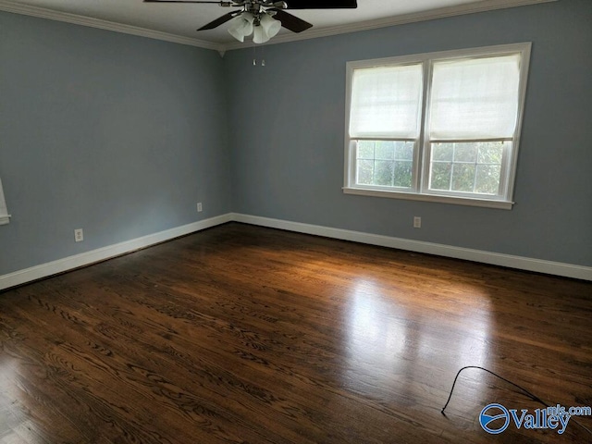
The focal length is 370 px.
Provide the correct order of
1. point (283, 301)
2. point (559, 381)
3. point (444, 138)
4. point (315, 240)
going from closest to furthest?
point (559, 381), point (283, 301), point (444, 138), point (315, 240)

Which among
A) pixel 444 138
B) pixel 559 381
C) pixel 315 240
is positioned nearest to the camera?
pixel 559 381

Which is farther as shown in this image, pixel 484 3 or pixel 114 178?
pixel 114 178

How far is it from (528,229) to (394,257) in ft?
4.24

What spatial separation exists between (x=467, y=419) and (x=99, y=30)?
4436 mm

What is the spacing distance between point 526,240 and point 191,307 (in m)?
3.16

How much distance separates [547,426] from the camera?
1756 mm

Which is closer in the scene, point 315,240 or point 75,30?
point 75,30

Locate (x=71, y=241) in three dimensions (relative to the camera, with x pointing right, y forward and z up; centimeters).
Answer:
(-227, 371, -20)

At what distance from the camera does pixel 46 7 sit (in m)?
3.19

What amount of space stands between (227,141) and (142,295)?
2.84m

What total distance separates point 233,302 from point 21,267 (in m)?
2.04

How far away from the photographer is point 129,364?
222cm

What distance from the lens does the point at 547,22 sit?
122 inches

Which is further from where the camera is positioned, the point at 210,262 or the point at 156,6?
the point at 210,262

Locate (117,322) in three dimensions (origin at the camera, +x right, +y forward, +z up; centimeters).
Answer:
(-131, 271, -74)

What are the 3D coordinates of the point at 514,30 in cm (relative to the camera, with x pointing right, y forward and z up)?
(193, 323, 168)

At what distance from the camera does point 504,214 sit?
359 centimetres

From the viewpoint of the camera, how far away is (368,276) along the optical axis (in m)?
3.52

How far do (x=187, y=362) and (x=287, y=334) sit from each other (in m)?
0.68

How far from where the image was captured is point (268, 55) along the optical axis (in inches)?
184

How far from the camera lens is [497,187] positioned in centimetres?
361

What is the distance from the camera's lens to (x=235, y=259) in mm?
4012
